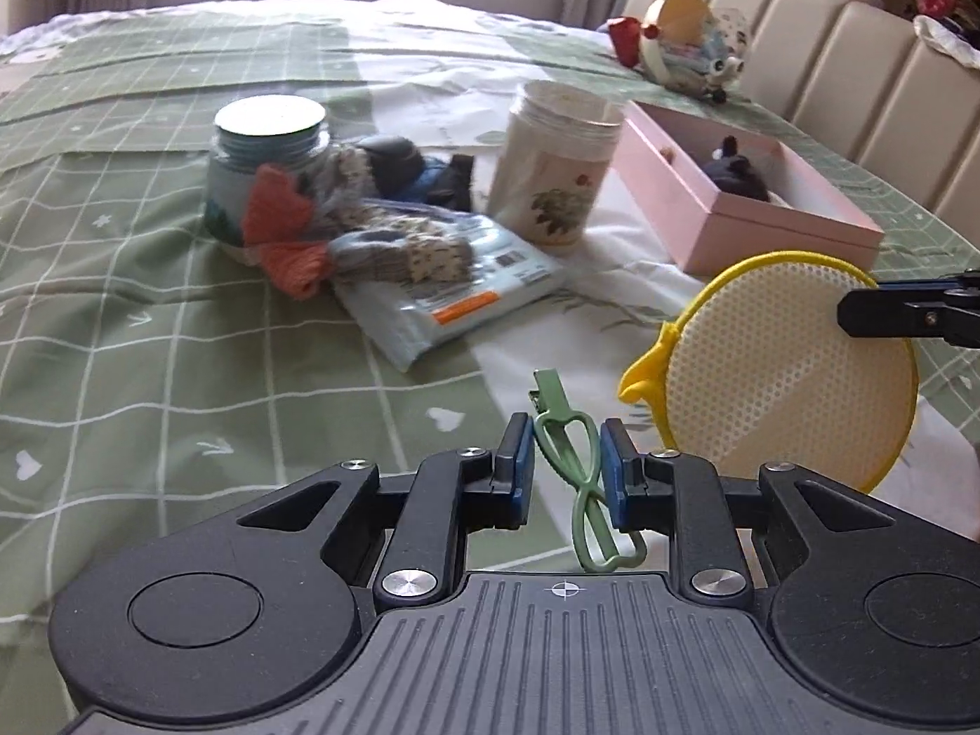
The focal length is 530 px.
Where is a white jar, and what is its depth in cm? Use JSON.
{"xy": [563, 133], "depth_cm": 30.2}
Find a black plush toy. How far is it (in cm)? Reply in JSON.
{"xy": [731, 170], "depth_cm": 39.5}
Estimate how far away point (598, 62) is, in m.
0.959
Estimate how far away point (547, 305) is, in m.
0.301
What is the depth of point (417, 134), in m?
0.456
